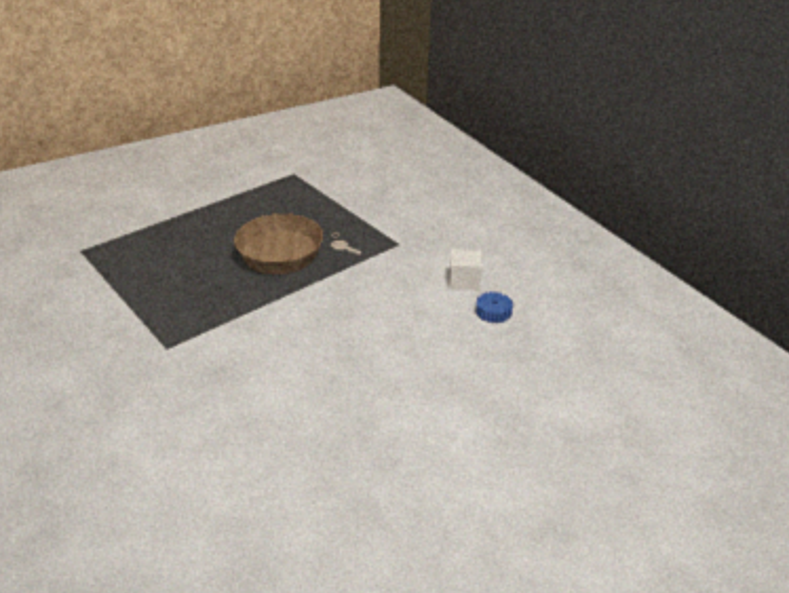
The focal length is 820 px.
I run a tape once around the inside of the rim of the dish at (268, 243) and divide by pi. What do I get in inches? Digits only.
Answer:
4.5
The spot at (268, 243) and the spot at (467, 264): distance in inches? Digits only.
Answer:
10.8
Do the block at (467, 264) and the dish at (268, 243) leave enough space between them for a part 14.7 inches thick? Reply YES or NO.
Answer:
NO
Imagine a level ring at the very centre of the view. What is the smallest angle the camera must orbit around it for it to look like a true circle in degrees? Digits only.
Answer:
53
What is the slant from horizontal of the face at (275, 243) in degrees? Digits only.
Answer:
1
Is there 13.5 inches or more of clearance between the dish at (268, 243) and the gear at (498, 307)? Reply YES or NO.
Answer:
NO
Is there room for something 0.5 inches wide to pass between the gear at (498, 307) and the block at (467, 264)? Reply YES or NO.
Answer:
YES
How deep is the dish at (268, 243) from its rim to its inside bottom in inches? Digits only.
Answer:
0.9
